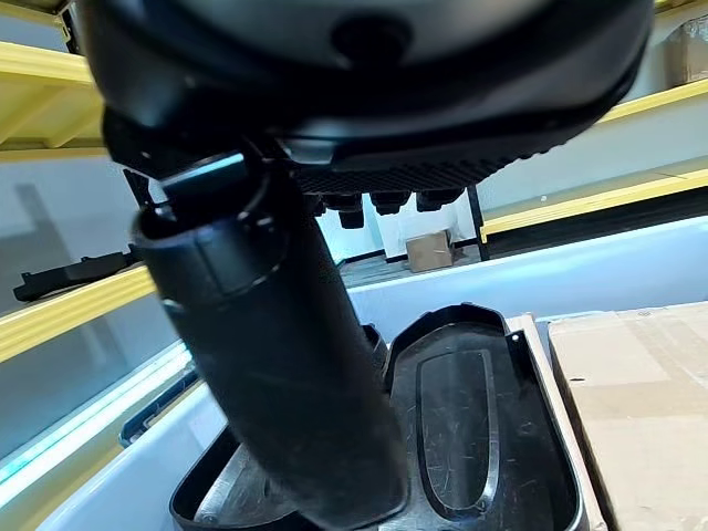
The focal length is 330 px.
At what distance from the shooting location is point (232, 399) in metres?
0.07

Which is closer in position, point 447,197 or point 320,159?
point 320,159

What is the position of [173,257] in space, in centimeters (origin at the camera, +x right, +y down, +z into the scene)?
(-3.4, -0.3, 6.2)

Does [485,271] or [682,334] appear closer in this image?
[682,334]

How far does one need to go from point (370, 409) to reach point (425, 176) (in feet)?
0.19

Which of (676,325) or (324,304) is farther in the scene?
(676,325)

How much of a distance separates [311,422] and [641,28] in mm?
91

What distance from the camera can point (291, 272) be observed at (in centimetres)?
6.9

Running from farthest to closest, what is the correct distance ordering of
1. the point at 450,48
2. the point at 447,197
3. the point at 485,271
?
the point at 485,271 > the point at 447,197 > the point at 450,48

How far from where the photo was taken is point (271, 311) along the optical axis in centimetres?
6.9

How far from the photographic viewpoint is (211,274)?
0.06 metres

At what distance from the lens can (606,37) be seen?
0.04 metres

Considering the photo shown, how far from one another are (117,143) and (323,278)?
4.6 centimetres

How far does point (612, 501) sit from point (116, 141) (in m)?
0.29

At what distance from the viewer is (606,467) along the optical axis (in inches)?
8.68

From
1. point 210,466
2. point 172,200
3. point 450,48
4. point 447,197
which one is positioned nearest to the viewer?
point 450,48

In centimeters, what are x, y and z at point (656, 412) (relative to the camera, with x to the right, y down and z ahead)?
(22.4, 10.2, 24.7)

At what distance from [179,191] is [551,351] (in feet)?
1.30

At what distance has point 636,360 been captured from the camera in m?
0.30

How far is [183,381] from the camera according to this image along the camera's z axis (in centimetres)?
34.9

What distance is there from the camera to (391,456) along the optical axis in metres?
0.09

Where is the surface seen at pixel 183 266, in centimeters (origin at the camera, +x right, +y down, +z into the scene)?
(-3.2, -0.2, 6.3)

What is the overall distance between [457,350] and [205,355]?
1.049ft
